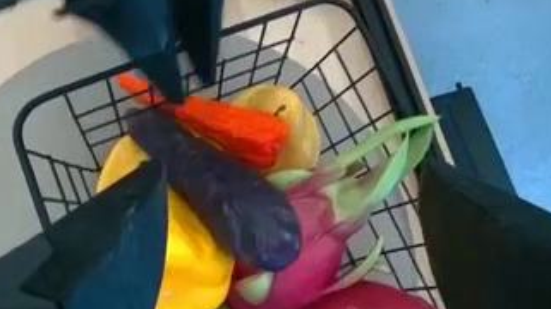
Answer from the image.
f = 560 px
the on-screen vertical direction for getting the yellow pepper to the carrot is up
Measured along the camera's axes, the move that sends the carrot at 248,131 to where the dark purple eggplant at 242,208 is comes to 0.5 centimeters left, 3.7 centimeters down and 5.9 centimeters back.
To avoid the yellow pepper, the gripper should sidestep right.
